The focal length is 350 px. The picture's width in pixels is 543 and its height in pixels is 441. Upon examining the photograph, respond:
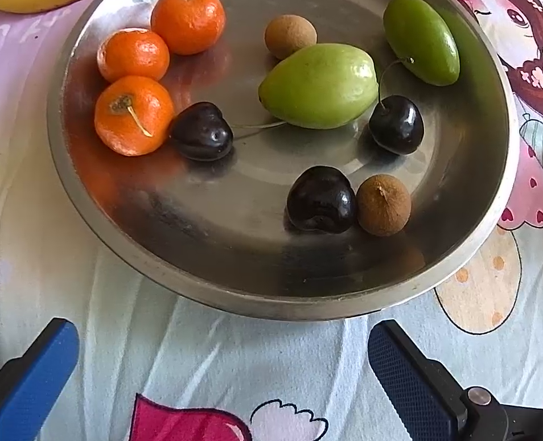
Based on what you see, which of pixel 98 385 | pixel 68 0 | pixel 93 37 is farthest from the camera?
pixel 68 0

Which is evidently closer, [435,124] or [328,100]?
[328,100]

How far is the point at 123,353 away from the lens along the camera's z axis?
0.441ft

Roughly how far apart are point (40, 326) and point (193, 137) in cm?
11.6

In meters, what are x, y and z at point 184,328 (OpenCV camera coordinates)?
(-0.036, 0.046, 0.139)

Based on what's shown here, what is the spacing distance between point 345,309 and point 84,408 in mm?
121

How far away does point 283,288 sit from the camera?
12.8 cm

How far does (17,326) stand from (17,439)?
0.103 metres

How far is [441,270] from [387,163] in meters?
0.066

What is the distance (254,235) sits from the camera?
15.4cm

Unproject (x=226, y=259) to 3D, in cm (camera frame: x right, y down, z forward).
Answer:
(-1.8, 1.6, 14.3)

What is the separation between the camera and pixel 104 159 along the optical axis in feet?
0.488

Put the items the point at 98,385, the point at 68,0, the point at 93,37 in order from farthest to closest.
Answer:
the point at 68,0, the point at 93,37, the point at 98,385

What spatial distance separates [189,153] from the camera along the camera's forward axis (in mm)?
152

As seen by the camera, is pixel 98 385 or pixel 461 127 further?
pixel 461 127

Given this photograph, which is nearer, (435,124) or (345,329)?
(345,329)

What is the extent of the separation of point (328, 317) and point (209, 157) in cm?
8.6

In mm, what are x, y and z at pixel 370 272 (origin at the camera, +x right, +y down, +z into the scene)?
(40, 21, 137)

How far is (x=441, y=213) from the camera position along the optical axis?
0.152 metres

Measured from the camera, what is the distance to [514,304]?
0.144 metres

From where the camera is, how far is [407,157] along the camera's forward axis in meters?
0.169

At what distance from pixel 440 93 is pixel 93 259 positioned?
0.680 ft

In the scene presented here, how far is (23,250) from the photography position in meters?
0.146
